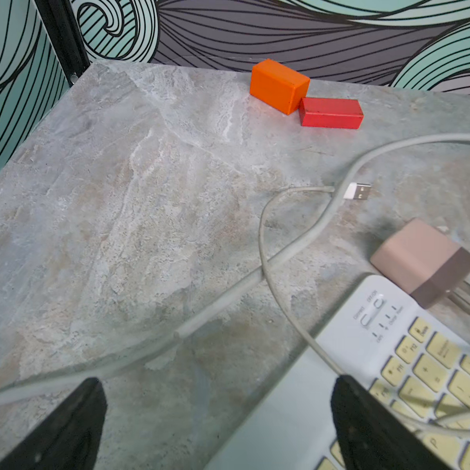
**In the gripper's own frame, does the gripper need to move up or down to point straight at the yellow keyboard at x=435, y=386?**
down

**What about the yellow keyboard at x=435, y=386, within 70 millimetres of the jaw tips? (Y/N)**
N

